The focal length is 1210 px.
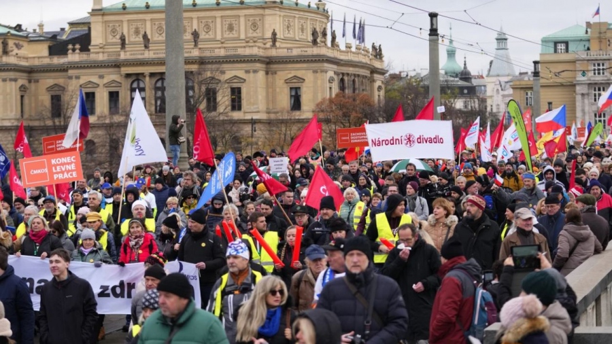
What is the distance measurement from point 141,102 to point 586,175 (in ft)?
24.0

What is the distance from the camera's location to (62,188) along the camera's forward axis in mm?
21031

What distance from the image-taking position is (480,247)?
12.3 m

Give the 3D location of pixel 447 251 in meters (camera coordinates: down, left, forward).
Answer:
(0.61, -1.10, 9.35)

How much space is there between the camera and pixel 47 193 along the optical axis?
849 inches

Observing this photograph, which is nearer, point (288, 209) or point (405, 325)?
point (405, 325)

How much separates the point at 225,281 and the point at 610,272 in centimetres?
447

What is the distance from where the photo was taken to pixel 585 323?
35.0ft

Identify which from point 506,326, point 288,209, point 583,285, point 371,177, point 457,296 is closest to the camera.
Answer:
point 506,326

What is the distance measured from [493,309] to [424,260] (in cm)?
120

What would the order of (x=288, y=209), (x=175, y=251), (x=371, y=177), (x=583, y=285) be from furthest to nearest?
(x=371, y=177)
(x=288, y=209)
(x=175, y=251)
(x=583, y=285)

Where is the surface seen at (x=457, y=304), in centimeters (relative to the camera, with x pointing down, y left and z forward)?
(99, -112, 896)

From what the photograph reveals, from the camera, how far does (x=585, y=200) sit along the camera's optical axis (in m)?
13.4

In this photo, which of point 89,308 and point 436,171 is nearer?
point 89,308

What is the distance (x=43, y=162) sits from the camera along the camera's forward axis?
1753 cm

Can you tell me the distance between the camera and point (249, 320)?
871 centimetres

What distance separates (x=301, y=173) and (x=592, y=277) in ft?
42.8

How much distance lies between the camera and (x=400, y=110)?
27047 mm

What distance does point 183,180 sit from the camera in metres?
18.3

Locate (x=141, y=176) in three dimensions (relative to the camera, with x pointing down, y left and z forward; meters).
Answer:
(0.09, 3.23, 23.75)

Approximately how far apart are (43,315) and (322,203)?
11.3ft

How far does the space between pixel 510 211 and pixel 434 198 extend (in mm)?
4821

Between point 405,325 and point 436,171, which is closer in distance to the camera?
point 405,325
